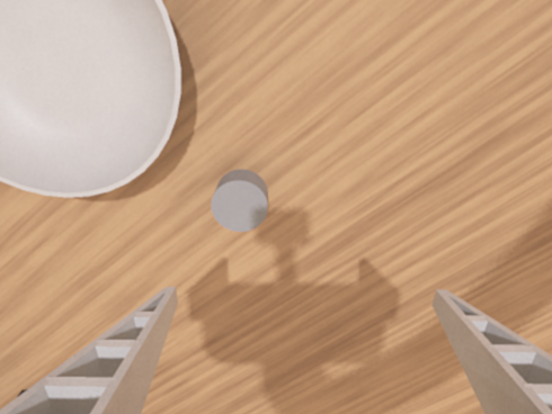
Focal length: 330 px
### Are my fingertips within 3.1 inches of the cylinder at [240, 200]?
No

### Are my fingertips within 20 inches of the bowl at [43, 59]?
Yes

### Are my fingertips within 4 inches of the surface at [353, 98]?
No

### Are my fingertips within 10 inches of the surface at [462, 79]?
Yes

